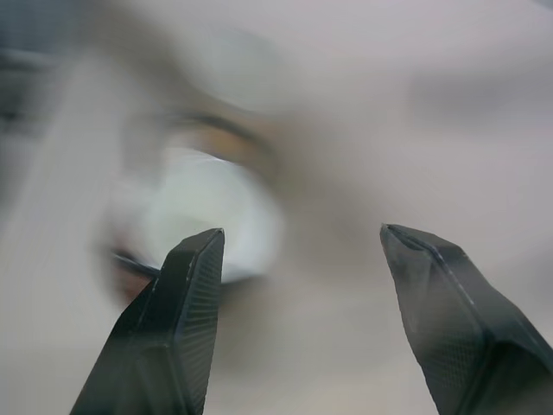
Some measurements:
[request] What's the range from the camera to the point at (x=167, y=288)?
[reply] 6.7 centimetres.
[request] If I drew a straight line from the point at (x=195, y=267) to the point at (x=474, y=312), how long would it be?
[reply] 5.4 centimetres.
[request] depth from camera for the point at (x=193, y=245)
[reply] 8.2 centimetres.
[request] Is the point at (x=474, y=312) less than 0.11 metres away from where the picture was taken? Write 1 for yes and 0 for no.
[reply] 1
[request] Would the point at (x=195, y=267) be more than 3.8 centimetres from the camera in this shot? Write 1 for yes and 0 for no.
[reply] 1
